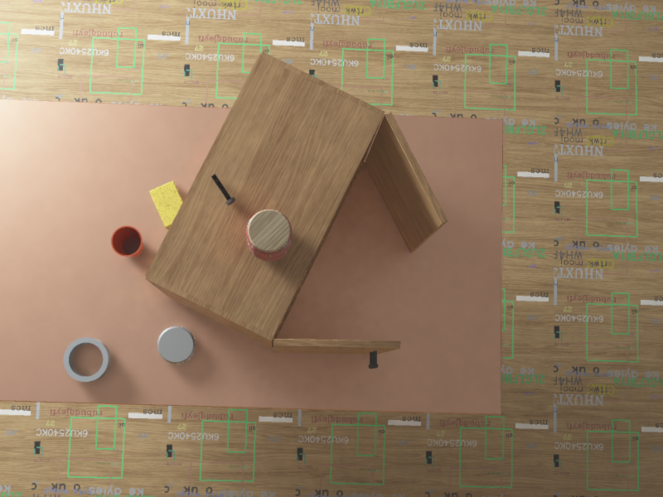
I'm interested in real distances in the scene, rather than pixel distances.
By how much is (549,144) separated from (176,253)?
1.568 m

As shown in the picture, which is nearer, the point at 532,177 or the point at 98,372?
the point at 98,372

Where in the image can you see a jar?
[268, 234]

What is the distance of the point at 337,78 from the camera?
323.2 cm

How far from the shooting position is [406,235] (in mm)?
2470

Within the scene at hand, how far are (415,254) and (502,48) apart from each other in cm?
101.3

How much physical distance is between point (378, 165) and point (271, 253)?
551 millimetres

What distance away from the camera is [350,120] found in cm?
207.8

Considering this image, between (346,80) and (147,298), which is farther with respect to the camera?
(346,80)

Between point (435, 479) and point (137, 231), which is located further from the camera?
point (435, 479)

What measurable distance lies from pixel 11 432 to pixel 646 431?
182.1cm

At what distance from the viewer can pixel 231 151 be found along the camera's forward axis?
205.9cm

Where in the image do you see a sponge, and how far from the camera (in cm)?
(166, 202), 248.3 cm

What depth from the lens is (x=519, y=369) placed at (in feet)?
10.355

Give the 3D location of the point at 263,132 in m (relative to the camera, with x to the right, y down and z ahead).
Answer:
(-0.130, -0.220, 2.066)

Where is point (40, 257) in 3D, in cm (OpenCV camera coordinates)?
(-66.8, 2.0, 248.8)

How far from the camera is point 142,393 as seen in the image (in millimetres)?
2463

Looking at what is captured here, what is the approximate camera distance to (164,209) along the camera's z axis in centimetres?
248.1

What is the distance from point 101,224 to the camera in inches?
98.60
